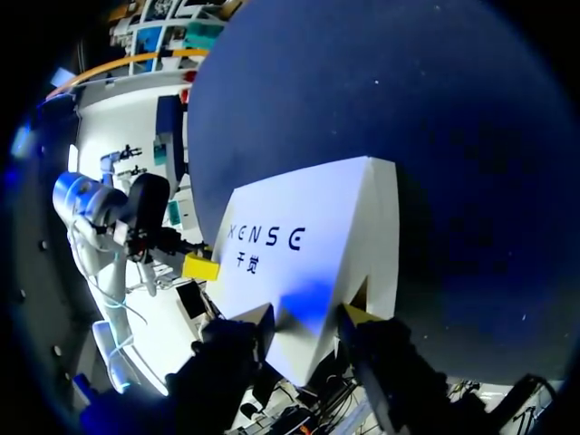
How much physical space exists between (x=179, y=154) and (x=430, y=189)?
1374 millimetres

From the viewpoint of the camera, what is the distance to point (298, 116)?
180 mm

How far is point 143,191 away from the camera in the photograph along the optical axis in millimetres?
166

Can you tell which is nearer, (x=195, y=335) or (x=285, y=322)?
(x=285, y=322)

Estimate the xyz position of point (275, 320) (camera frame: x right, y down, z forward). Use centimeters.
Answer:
(-1.9, 5.8, 11.6)

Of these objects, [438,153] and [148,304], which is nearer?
[438,153]

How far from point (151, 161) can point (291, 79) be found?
3219mm

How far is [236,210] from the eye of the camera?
0.670 feet

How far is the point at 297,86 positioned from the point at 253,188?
0.420 feet

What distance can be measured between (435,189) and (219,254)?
0.733 feet

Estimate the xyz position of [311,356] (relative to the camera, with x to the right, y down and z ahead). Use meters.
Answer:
(0.004, 0.069, 0.090)

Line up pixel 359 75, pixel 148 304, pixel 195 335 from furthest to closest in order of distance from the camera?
pixel 195 335
pixel 148 304
pixel 359 75

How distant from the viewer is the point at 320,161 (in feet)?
0.586

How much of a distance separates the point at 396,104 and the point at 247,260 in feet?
0.582

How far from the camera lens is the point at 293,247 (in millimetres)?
121

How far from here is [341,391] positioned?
104.8 centimetres

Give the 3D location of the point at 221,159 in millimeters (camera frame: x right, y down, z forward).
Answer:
(-174, -156, 356)

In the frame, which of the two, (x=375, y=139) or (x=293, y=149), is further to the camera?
(x=293, y=149)

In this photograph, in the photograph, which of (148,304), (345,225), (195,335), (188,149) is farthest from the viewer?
(195,335)

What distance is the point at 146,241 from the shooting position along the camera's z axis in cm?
16.6

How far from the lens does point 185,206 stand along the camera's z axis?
2.387 m

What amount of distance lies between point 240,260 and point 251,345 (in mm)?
110

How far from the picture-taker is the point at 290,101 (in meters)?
0.182
